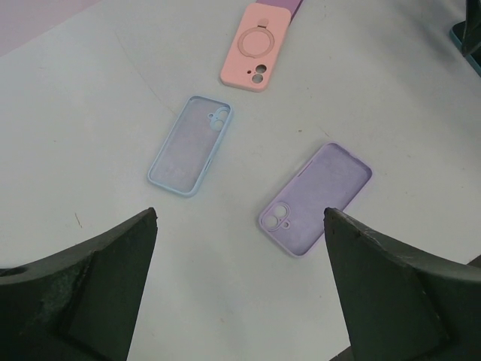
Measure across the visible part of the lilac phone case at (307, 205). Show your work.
Actual size ≈ 15.1 cm
Endpoints: (276, 241), (352, 156)
Size in the image = √((352 − 276)² + (241 − 156)²) = 114 px
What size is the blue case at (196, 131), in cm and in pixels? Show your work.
Actual size ≈ 15.1 cm
Endpoints: (169, 189), (212, 99)
Size in the image = √((212 − 169)² + (189 − 99)²) = 100 px
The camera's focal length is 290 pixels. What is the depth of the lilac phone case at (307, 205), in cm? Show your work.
Distance = focal length × actual size / size in the image = 290 × 15.1 / 114 = 38.4 cm
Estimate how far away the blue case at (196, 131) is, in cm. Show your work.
Distance = focal length × actual size / size in the image = 290 × 15.1 / 100 = 43.8 cm
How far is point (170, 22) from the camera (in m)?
0.515
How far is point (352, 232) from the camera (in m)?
0.112
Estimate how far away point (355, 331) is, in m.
0.110
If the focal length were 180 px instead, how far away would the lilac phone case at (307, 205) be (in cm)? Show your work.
Distance = focal length × actual size / size in the image = 180 × 15.1 / 114 = 23.8 cm
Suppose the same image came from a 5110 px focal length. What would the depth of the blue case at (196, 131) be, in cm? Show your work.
Distance = focal length × actual size / size in the image = 5110 × 15.1 / 100 = 771.6 cm
